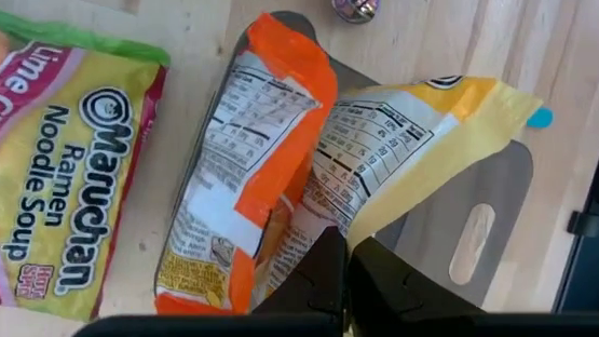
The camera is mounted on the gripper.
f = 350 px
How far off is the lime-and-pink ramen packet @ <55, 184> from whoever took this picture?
about 0.151 m
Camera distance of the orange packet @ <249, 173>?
about 0.091 m
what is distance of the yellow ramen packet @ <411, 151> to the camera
about 0.098 m
